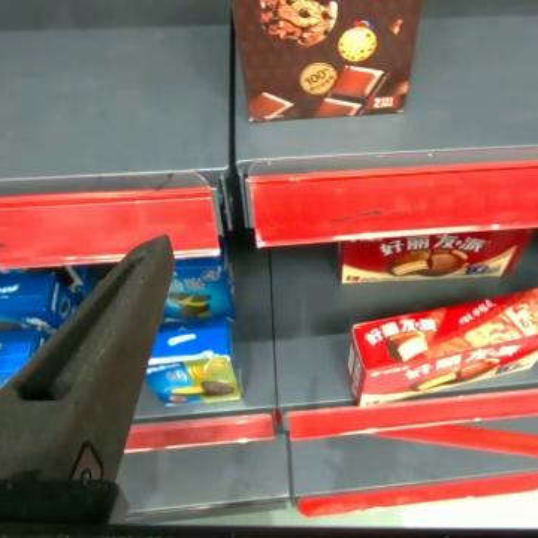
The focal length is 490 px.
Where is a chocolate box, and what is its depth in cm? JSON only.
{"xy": [326, 50], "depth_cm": 28.5}
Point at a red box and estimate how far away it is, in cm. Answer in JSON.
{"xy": [423, 351], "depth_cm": 56.0}
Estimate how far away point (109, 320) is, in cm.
9.0
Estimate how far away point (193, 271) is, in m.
0.56
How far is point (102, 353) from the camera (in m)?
0.08
